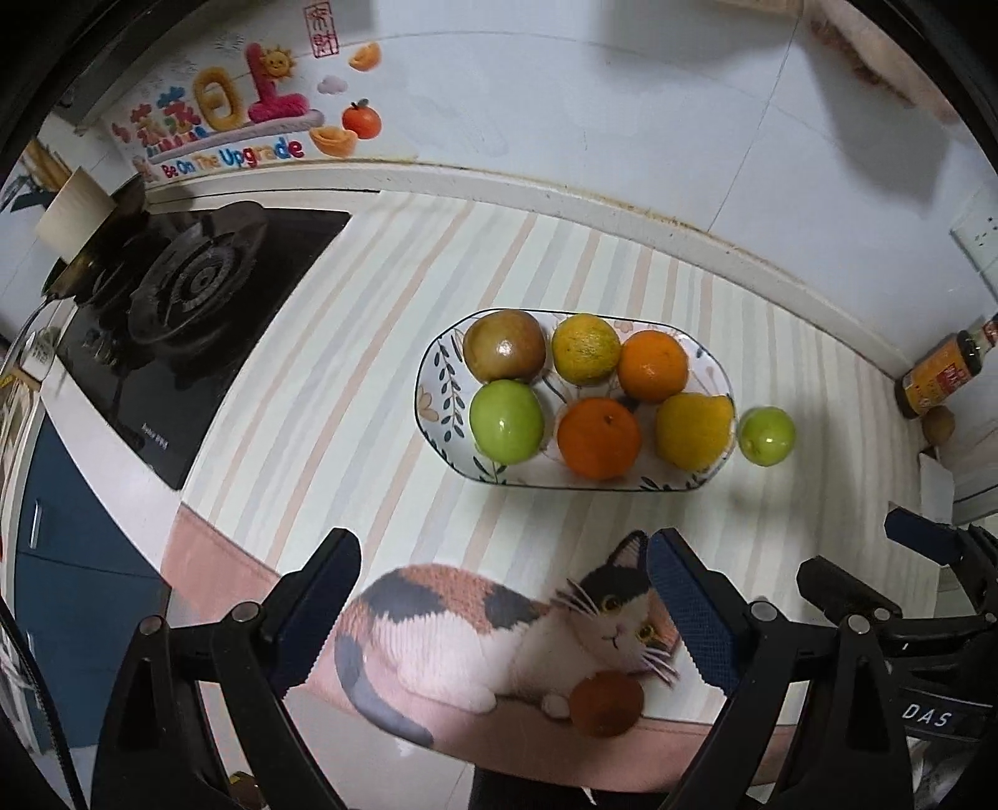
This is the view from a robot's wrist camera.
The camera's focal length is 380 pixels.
Input: Putting the yellow fruit at x=691, y=423 into the spot the brown fruit at x=504, y=344 currently occupies means moving it which way in the image, right or left?
Output: left
Input: Which way would a fan aimed from the yellow fruit at x=691, y=423 at the brown fruit at x=504, y=344 push the air, right or left as seen by the camera?
Output: left
